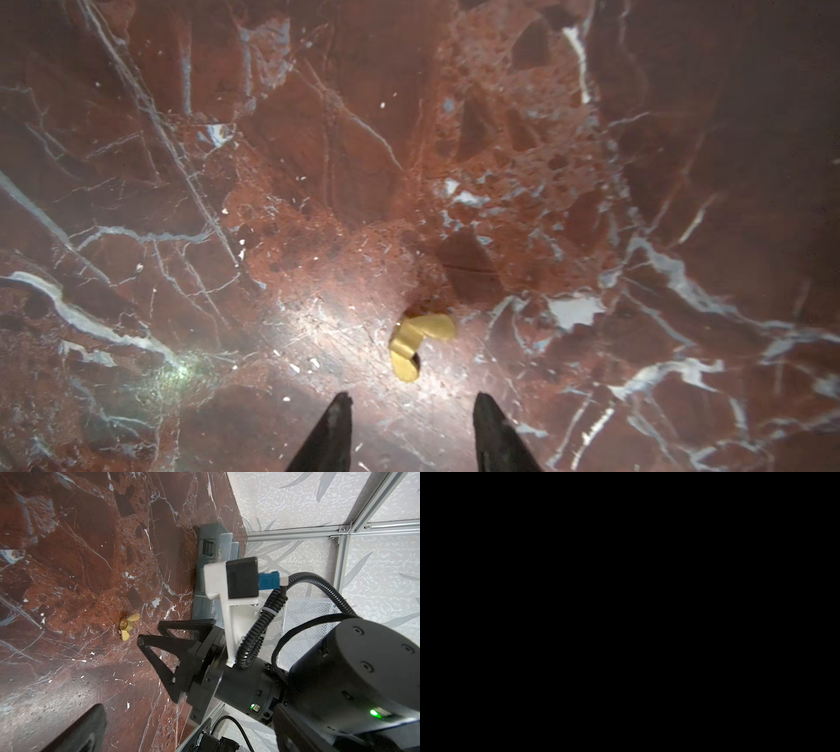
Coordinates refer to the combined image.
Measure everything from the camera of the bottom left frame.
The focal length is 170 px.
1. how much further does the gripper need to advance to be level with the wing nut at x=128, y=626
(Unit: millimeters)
128 mm
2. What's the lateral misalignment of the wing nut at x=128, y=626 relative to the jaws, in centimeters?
Left 8.1 cm
